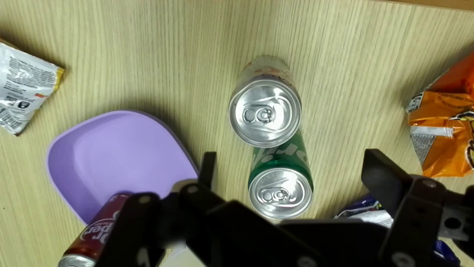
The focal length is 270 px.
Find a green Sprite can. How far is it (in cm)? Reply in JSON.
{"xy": [280, 181], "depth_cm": 22.4}
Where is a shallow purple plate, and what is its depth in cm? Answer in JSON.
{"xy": [119, 153], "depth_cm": 34.9}
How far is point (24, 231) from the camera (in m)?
0.430
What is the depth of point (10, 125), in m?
0.337
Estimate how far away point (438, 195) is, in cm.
10.2
